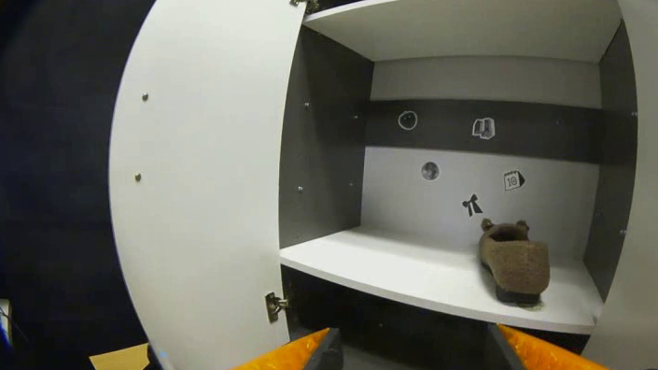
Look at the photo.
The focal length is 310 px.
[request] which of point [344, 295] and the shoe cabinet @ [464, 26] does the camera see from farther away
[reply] Point [344, 295].
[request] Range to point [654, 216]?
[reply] Maybe 12.6 centimetres.
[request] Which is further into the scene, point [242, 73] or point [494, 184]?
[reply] That's point [494, 184].
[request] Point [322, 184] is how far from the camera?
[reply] Around 57.9 centimetres.
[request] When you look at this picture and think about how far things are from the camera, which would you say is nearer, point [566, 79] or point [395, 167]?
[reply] Point [566, 79] is closest.
